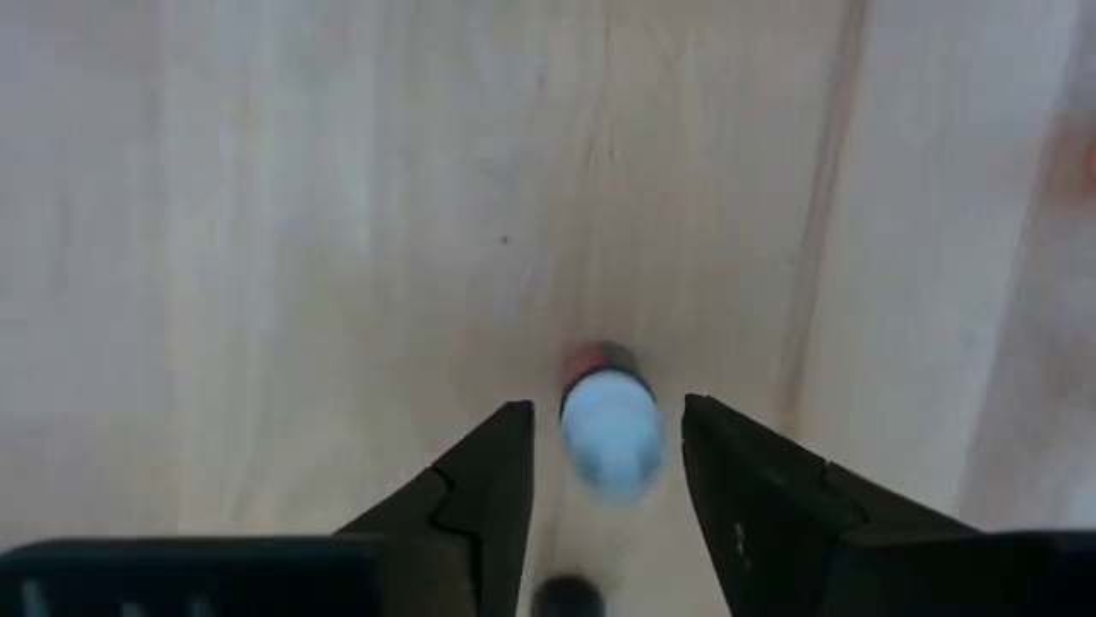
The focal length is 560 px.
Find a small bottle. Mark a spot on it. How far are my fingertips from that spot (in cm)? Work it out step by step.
Where the fingertips would meet: at (604, 411), depth ≈ 11.0 cm
Small bottle: at (608, 431), depth ≈ 9.7 cm
Ahead = object depth − fingertip depth = 9.7 − 11.0 = -1.3 cm
Right of the fingertips ≈ 0.0 cm
Down from the fingertips ≈ 0.1 cm
Straight-line distance = √(ahead² + right² + down²) = √((-1.3)² + 0.0² + 0.1²) = 1.3 cm
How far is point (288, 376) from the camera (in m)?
0.127
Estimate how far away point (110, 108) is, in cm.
11.7
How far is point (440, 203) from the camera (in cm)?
11.9
